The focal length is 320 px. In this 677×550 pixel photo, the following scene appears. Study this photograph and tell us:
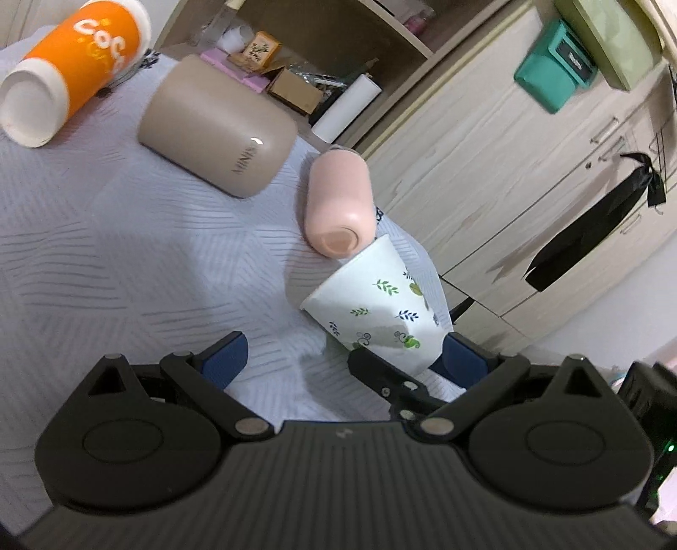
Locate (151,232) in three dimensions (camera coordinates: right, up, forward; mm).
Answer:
(-110, 17, 158)

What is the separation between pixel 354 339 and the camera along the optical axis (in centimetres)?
17.6

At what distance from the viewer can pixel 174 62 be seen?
25.6 cm

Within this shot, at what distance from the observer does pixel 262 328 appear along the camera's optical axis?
177 mm

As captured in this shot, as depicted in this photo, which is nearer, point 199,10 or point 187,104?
point 187,104

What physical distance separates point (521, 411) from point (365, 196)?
221mm

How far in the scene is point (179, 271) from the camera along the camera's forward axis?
0.519 ft

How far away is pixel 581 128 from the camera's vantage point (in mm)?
508

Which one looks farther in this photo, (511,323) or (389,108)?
(511,323)

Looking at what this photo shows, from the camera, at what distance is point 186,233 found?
0.582 feet

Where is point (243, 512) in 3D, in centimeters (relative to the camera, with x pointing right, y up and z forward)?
(-1.6, -4.0, 3.6)

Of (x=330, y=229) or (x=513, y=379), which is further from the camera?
(x=330, y=229)

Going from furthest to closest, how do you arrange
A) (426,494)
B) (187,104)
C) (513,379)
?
(187,104) → (513,379) → (426,494)

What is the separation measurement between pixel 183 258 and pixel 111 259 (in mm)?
44

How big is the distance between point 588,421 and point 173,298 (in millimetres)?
175

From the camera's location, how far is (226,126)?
176mm

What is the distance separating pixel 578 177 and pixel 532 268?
0.264 m

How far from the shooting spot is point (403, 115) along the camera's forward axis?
539 mm

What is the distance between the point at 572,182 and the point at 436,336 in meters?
0.709

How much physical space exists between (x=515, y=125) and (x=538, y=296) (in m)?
0.654

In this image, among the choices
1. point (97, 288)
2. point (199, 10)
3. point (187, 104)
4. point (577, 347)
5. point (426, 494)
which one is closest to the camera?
point (426, 494)

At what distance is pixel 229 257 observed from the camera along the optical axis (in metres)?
0.191

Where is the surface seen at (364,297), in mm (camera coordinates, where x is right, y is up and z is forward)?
(12, -19, 167)
